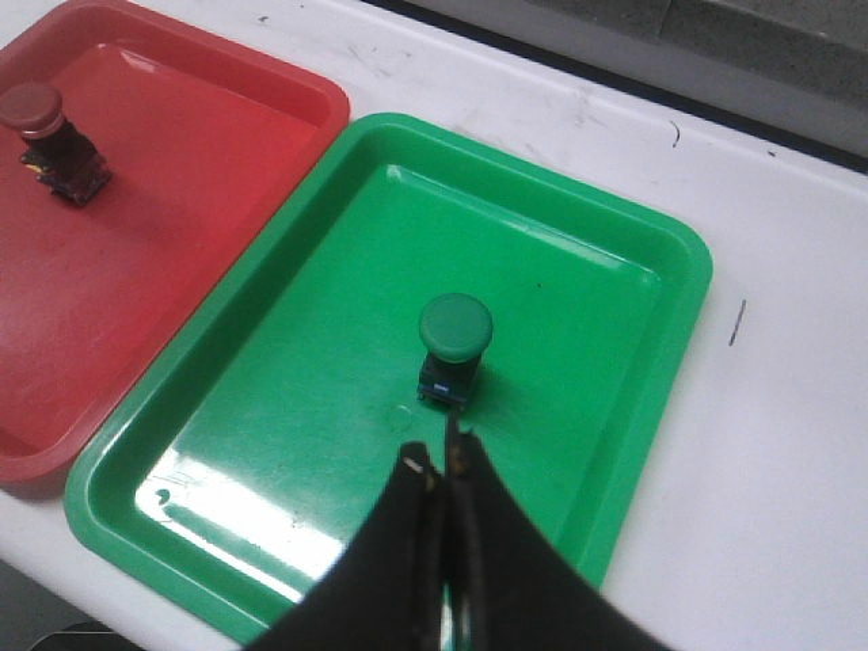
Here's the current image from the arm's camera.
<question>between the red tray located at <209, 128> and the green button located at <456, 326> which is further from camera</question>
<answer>The red tray.</answer>
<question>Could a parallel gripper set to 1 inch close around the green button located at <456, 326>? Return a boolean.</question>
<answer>False</answer>
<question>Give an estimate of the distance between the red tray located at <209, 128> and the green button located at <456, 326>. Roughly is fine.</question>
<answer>About 11 inches.</answer>
